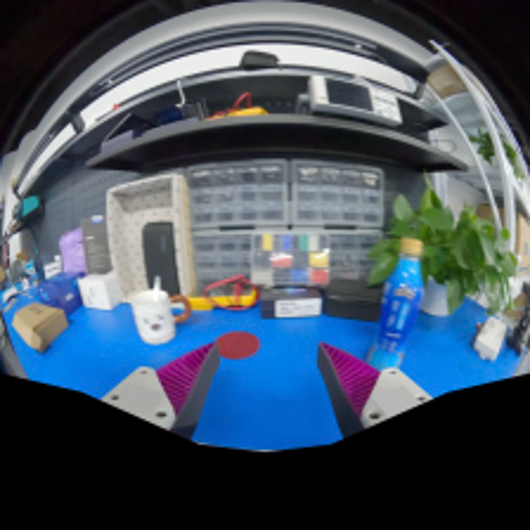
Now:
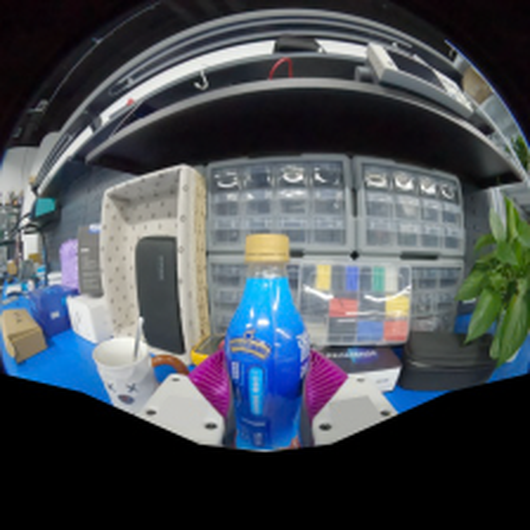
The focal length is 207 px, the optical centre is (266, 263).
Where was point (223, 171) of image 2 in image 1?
[199, 172]
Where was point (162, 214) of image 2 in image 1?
[155, 204]
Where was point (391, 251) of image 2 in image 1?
[316, 224]
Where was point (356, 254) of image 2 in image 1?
[290, 226]
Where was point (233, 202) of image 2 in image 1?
[206, 194]
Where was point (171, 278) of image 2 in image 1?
[170, 249]
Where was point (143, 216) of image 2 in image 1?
[139, 206]
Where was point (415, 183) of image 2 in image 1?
[339, 176]
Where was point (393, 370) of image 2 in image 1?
[315, 300]
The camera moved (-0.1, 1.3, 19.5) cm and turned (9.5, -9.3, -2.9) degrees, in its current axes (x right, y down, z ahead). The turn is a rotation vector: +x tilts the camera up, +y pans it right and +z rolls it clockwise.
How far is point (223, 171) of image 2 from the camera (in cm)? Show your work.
In image 1: (199, 172)
Lens distortion: too large to triangulate
Depth ≈ 37.3 cm
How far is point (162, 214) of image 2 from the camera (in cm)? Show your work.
In image 1: (155, 204)
Lens distortion: too large to triangulate
Depth ≈ 39.4 cm
